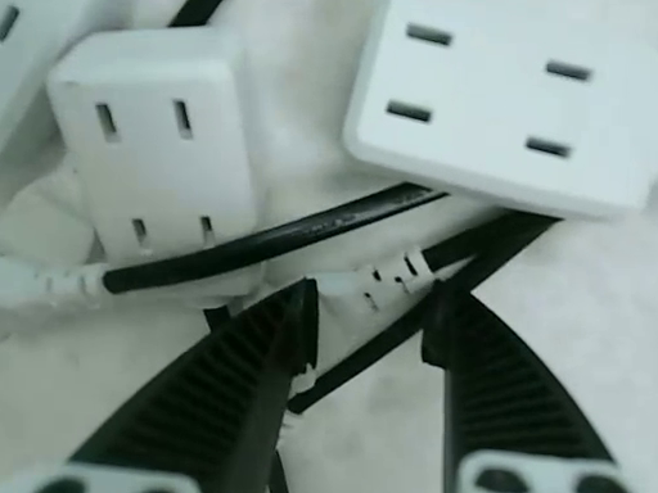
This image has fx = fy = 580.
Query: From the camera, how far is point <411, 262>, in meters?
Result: 0.121 meters
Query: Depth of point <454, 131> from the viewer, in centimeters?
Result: 8.7 centimeters
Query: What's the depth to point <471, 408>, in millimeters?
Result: 93 millimeters
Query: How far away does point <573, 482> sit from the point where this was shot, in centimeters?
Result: 7.6 centimeters
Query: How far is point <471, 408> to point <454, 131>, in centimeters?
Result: 4.3 centimeters
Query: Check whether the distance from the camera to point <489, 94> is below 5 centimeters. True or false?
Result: False
